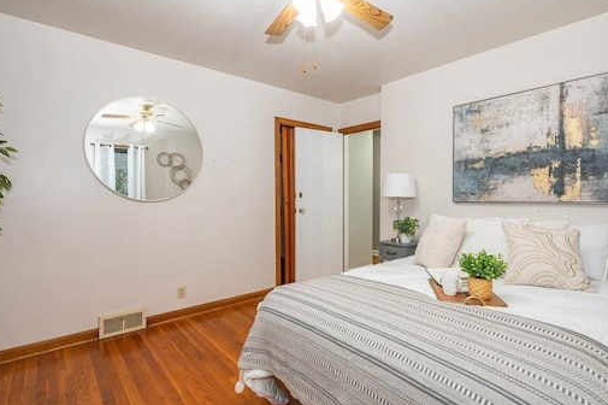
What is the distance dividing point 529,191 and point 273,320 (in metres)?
2.22

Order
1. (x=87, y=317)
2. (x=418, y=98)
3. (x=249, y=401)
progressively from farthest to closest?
1. (x=418, y=98)
2. (x=87, y=317)
3. (x=249, y=401)

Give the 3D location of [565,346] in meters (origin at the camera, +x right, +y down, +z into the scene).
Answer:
(0.85, 0.47, 0.93)

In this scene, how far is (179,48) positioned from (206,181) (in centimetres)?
119

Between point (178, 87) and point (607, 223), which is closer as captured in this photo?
point (607, 223)

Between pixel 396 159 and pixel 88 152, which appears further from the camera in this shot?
pixel 396 159

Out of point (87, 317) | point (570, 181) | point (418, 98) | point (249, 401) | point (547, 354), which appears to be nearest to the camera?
point (547, 354)

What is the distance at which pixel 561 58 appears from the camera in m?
2.28

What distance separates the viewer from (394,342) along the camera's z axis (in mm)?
1090

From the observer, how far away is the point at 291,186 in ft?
13.0

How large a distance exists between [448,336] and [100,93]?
10.2 ft

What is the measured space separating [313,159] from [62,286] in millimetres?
2775

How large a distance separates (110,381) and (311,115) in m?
3.37

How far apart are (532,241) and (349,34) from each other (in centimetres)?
197

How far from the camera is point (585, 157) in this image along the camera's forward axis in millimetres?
2124

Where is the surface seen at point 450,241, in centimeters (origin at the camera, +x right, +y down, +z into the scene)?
(105, 28, 216)

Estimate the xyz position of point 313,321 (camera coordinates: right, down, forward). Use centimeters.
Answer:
(5, 54, 140)

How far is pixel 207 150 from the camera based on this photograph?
3.36 metres

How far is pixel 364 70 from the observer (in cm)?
321

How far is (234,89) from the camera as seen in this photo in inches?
140

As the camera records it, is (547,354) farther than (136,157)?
No

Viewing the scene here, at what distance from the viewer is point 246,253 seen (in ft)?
11.9

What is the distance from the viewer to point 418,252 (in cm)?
233
